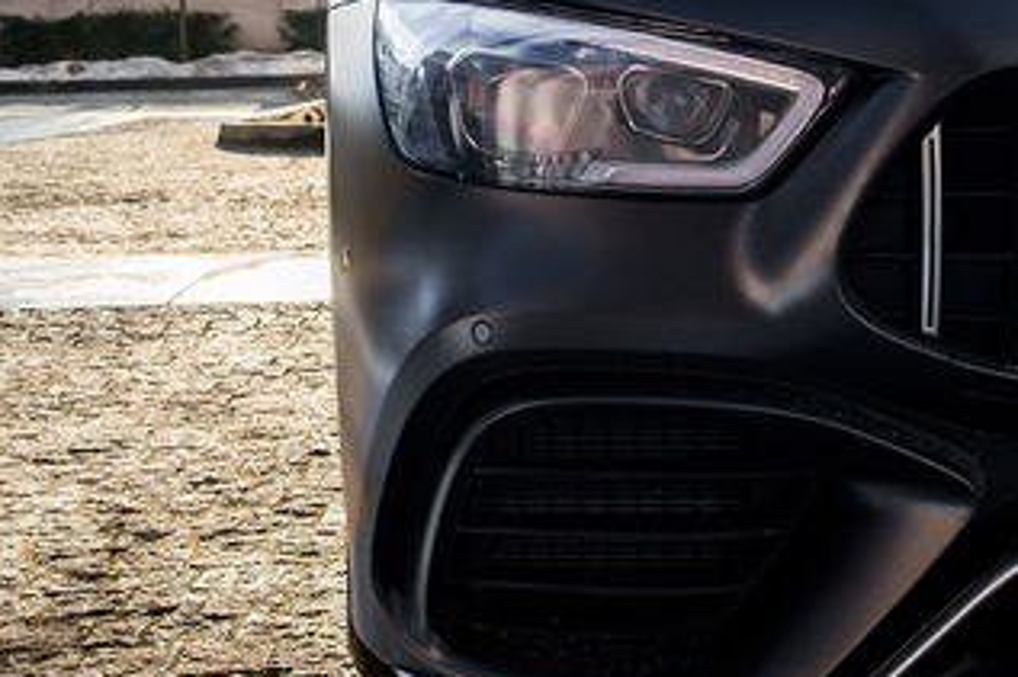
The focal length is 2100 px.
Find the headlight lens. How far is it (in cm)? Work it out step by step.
Position in the image: (579, 101)
Edges: (377, 75), (804, 129)
Size in the image = √((804 - 377)² + (129 - 75)²) = 430 px
Physical size ≈ 37.1 cm
Distance = focal length × physical size / size in the image = 2100 × 37.1 / 430 = 181.2 cm
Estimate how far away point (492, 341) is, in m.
1.762
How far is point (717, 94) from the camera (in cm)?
179.0
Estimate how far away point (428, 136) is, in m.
1.848
